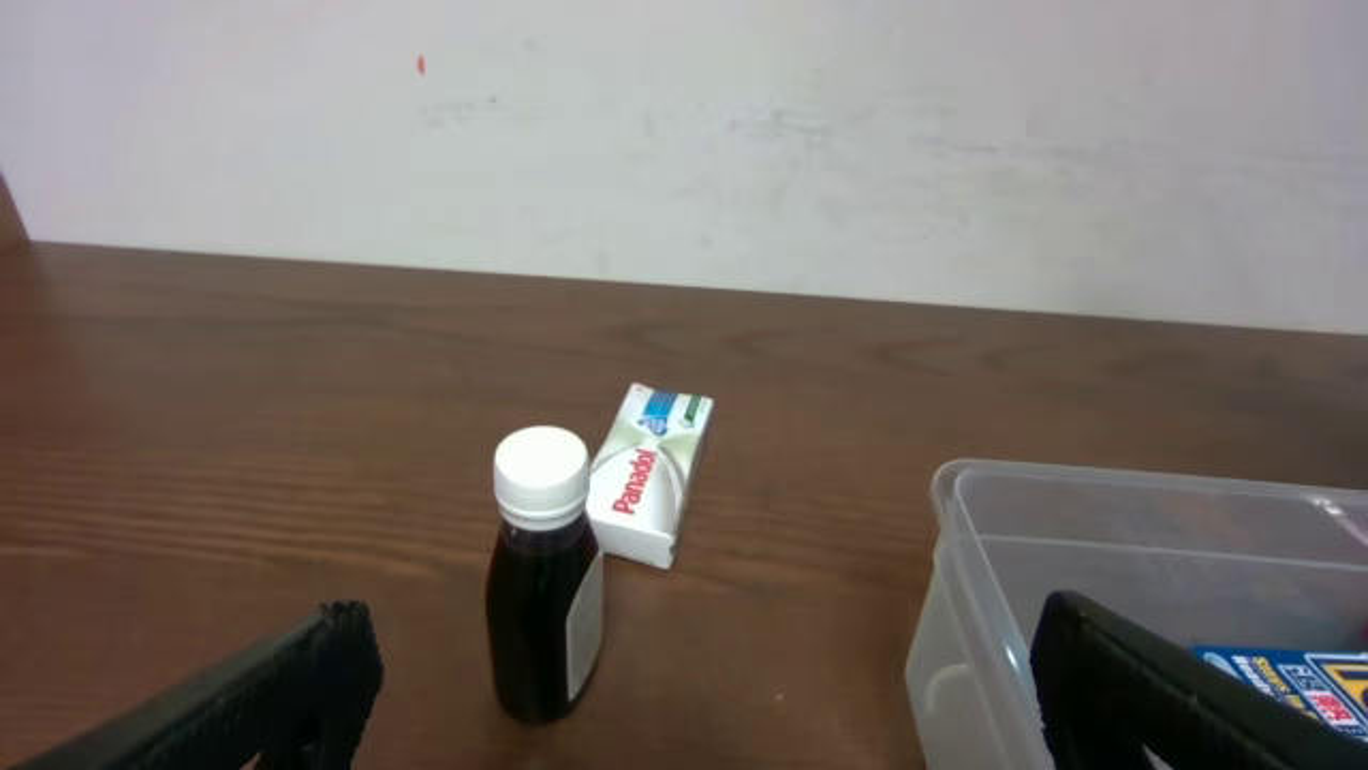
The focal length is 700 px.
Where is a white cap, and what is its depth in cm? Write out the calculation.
Pixel: (539, 456)
Endpoints: (541, 426), (541, 529)
Apparent size = 529 - 426 = 103 px
Real size: about 3.4 cm
Distance from the camera = focal length * real size / apparent size = 700 * 3.4 / 103 = 23.1 cm
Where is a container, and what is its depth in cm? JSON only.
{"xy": [1223, 559], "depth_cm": 26.6}
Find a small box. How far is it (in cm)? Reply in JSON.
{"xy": [644, 469], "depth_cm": 34.8}
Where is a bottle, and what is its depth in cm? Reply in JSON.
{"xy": [543, 589], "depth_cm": 22.4}
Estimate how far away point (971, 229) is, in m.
0.58
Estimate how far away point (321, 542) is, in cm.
33.0
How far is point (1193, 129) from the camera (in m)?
0.54
